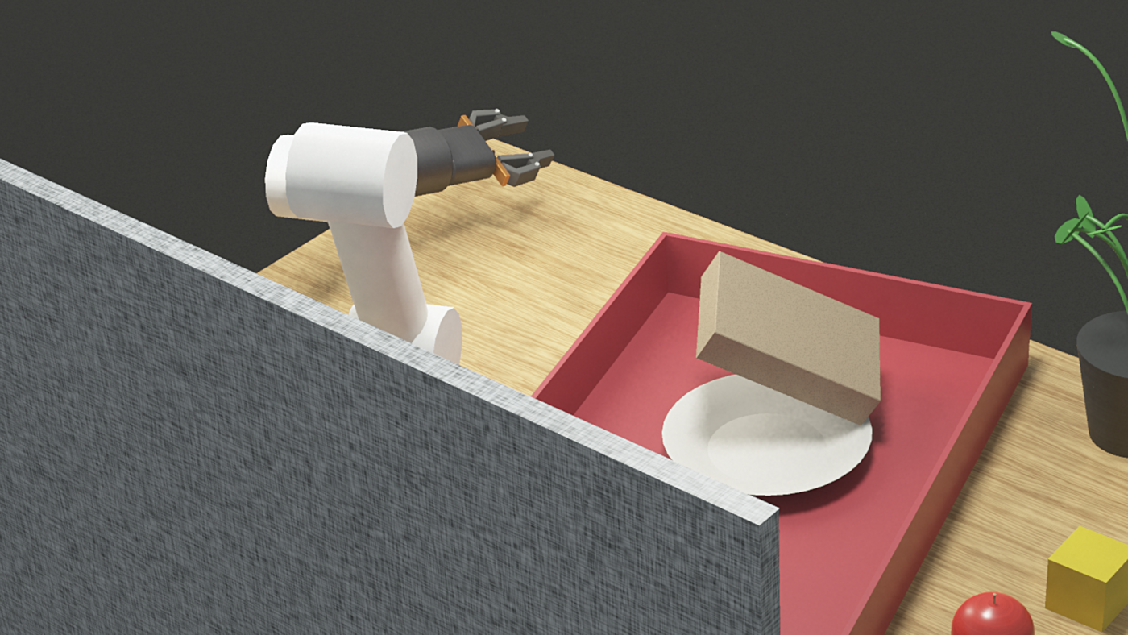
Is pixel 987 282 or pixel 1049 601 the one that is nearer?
pixel 1049 601

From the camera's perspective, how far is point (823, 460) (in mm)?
2357

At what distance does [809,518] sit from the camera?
7.514 feet

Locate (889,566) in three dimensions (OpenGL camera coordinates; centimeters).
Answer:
(28.3, -21.6, -212.5)

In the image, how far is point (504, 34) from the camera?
15.513ft

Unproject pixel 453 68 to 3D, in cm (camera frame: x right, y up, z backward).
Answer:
(-20.9, 46.9, -462.0)

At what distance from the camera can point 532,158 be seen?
2.72 metres

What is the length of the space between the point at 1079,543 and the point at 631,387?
0.52m

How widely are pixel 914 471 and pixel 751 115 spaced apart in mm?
2124

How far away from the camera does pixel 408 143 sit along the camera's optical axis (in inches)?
87.44

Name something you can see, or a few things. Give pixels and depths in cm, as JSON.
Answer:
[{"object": "box", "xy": [789, 338], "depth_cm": 235.0}, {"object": "plate", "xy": [760, 438], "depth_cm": 239.2}]

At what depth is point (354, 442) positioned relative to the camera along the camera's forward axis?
5.654 feet

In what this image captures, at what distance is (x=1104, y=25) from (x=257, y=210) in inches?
64.48

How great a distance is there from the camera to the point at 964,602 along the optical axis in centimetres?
210.1

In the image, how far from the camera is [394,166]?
2.19m

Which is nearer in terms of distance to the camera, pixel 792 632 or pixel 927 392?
pixel 792 632

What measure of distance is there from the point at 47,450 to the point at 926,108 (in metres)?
2.63

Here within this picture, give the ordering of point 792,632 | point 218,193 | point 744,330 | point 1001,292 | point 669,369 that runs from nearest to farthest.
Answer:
1. point 792,632
2. point 744,330
3. point 669,369
4. point 1001,292
5. point 218,193
